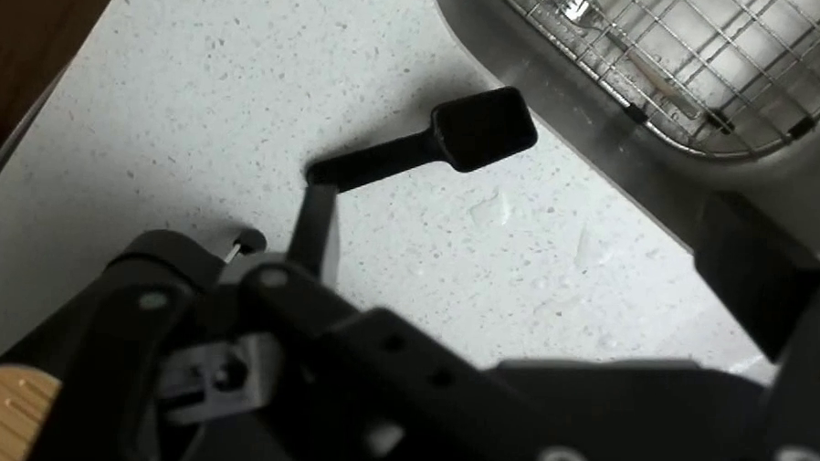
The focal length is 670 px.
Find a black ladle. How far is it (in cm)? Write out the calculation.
Location: (482, 130)
Endpoints: (317, 184), (529, 113)
Apparent size = √((529 − 317)² + (184 − 113)²) = 224 px
True size ≈ 14.0 cm
Depth = focal length × true size ÷ apparent size = 670 × 14.0 ÷ 224 = 41.9 cm
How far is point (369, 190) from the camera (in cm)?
43.6
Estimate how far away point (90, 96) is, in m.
0.441
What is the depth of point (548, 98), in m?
0.504
